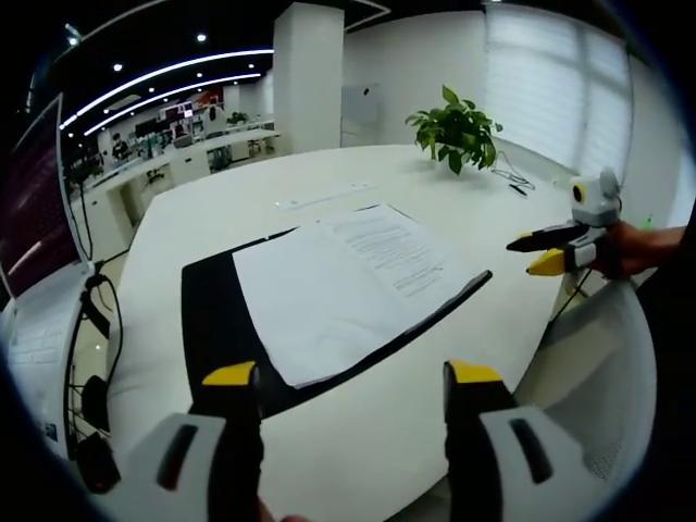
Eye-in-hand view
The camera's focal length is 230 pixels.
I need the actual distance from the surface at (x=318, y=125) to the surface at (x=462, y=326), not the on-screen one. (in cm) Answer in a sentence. The direct distance between the surface at (x=318, y=125) and the surface at (x=462, y=326) works out to 303.6 cm.
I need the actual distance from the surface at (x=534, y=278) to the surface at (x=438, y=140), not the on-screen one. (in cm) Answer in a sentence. The direct distance between the surface at (x=534, y=278) and the surface at (x=438, y=140) works out to 67.2 cm.
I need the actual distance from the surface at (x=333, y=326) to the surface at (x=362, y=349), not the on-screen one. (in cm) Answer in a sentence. The direct distance between the surface at (x=333, y=326) and the surface at (x=362, y=349) works out to 4.8 cm.
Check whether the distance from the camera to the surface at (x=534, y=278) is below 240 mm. no
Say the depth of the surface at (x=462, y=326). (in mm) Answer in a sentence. The distance from the camera to the surface at (x=462, y=326) is 279 mm.
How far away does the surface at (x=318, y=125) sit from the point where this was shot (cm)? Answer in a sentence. From the viewpoint of this photo, the surface at (x=318, y=125) is 260.5 cm away.
